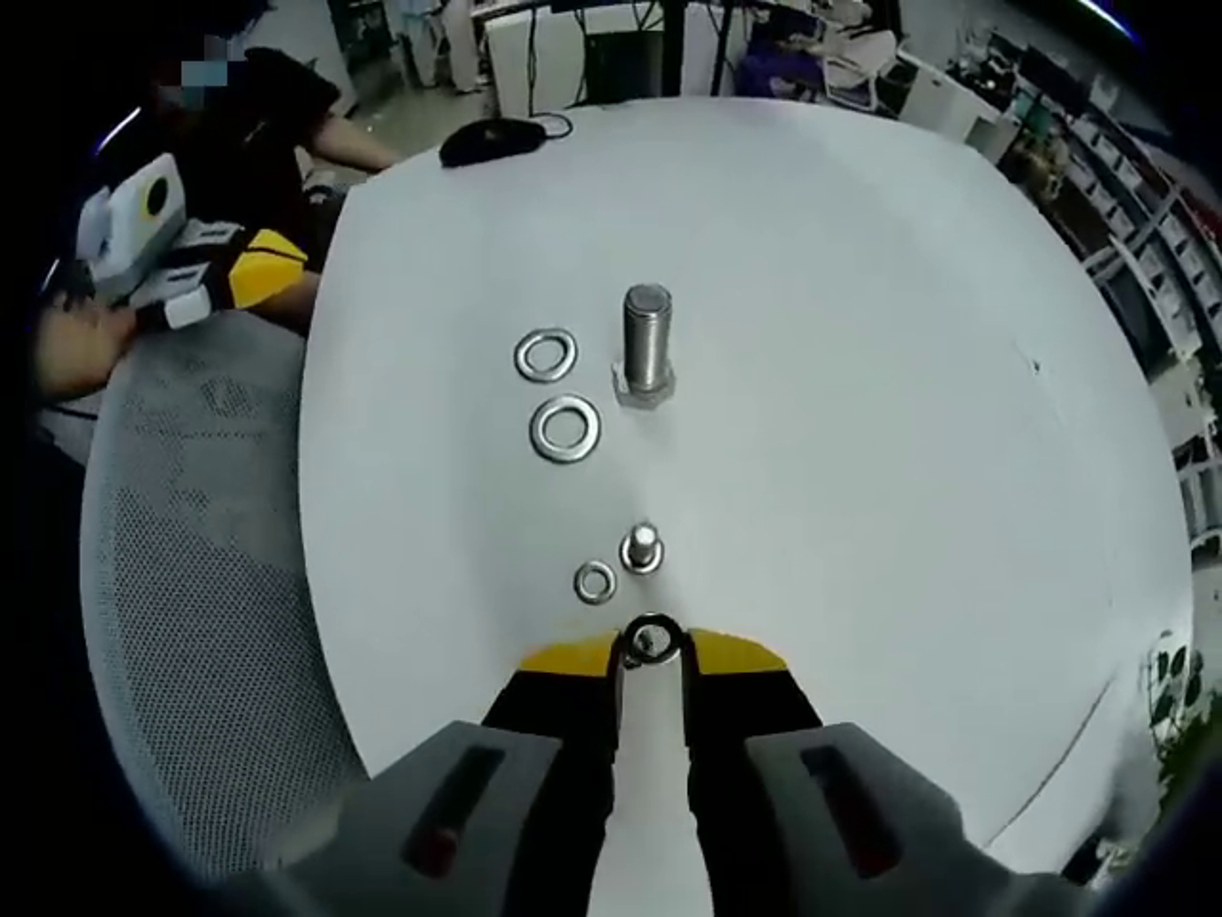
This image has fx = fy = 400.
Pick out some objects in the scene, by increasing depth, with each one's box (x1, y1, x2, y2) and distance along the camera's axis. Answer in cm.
1. large metal bolt: [613, 285, 674, 409]; 19.3 cm
2. black computer mouse: [439, 118, 548, 168]; 28.6 cm

